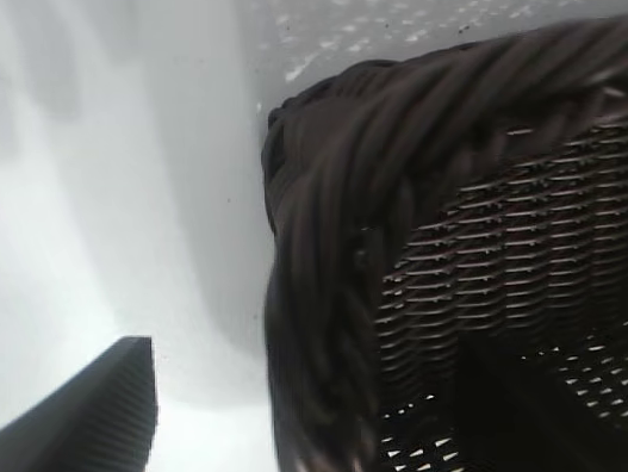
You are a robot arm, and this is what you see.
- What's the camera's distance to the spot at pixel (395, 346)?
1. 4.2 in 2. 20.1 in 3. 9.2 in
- 3. 9.2 in
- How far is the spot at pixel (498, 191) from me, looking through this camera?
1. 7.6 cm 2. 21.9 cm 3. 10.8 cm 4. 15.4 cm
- 2. 21.9 cm
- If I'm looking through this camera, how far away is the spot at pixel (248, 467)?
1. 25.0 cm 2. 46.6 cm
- 1. 25.0 cm
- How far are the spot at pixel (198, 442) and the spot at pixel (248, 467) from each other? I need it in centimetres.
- 2.7 cm
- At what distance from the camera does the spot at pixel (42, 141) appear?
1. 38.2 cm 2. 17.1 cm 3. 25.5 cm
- 2. 17.1 cm
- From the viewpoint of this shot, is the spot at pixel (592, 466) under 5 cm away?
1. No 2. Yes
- 1. No
